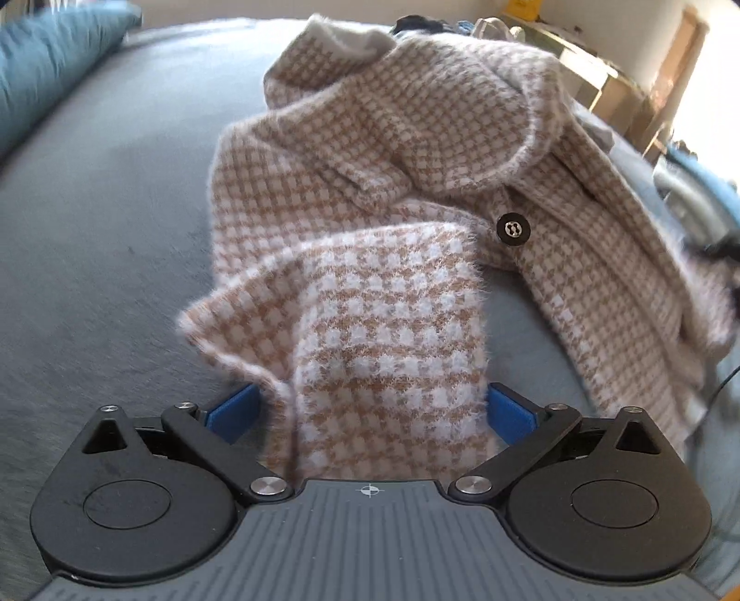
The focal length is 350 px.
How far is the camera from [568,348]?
0.200 metres

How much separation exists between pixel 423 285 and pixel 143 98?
0.398 m

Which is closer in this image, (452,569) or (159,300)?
(452,569)

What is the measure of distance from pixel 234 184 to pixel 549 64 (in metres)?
0.230

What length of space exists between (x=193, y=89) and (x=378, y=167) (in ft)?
0.872

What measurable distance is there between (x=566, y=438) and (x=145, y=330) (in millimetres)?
187

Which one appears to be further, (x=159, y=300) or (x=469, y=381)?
(x=159, y=300)

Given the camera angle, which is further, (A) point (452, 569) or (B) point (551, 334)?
(B) point (551, 334)

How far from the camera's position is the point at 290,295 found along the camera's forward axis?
0.138 meters

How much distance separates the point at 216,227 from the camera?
194mm

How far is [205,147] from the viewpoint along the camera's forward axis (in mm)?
240

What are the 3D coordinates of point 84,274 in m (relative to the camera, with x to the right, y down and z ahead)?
(-0.180, -0.020, 0.155)

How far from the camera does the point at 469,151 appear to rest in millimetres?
225

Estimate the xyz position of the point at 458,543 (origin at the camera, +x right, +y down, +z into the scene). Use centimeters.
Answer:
(1.3, 3.9, 4.6)

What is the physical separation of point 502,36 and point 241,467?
0.596 m

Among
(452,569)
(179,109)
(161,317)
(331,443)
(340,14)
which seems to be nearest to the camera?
(452,569)

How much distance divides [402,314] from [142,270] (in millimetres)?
152

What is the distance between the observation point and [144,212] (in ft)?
0.625

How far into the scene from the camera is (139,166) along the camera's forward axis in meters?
0.214

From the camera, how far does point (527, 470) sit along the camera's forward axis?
6.6cm

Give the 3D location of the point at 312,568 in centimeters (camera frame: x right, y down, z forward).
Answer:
(-1.0, 4.0, 4.1)

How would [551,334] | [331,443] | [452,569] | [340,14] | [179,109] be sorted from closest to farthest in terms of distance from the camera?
[452,569]
[331,443]
[551,334]
[179,109]
[340,14]

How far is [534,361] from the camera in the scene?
0.196 meters
